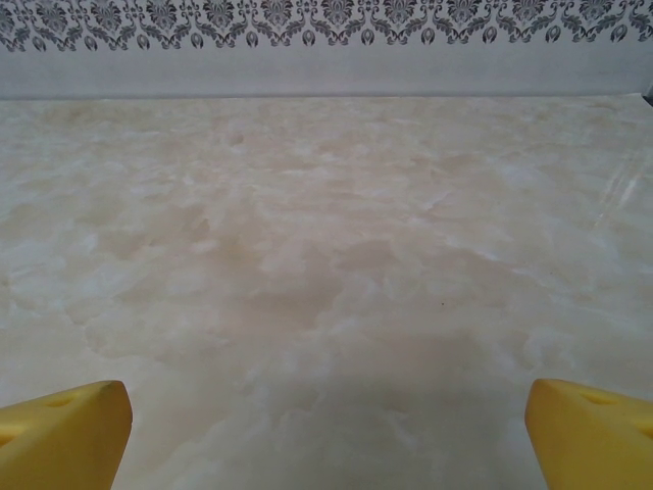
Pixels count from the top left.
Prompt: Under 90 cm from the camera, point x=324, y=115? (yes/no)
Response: yes

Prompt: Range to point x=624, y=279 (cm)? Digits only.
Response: 22.4

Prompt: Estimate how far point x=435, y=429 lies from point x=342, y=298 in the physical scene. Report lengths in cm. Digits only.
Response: 8.2

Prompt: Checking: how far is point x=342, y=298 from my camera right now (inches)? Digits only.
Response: 8.8

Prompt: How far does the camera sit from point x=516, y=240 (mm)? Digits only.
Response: 250

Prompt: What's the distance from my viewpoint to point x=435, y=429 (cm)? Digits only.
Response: 17.2

